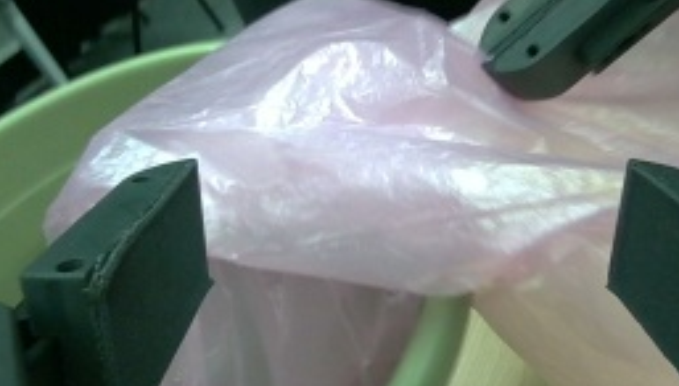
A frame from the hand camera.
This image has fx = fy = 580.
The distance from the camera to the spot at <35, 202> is 10.0in.
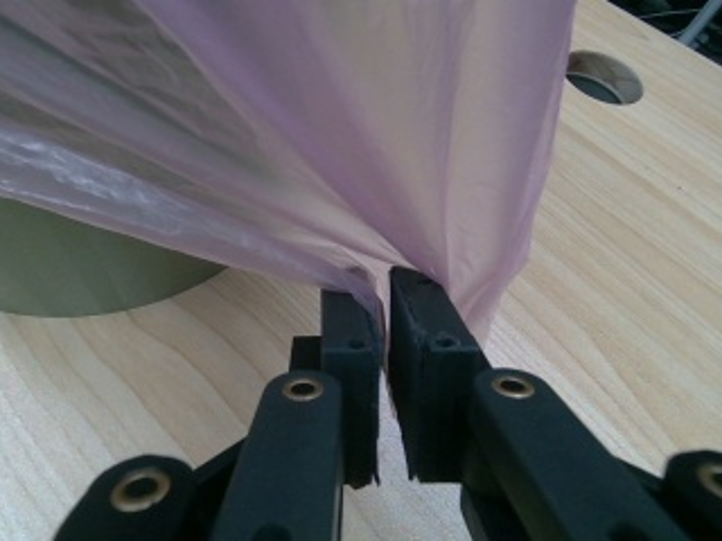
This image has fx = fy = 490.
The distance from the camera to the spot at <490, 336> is 7.3in.
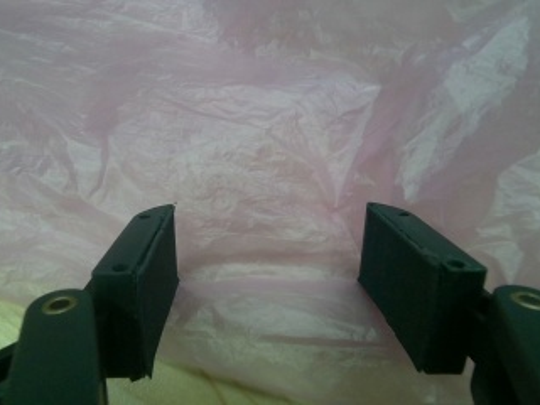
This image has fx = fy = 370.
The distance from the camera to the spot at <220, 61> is 6.4in.
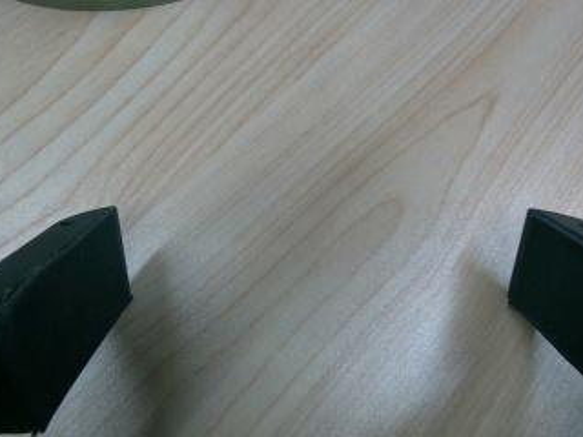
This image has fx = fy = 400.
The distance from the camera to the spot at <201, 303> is 3.8in.
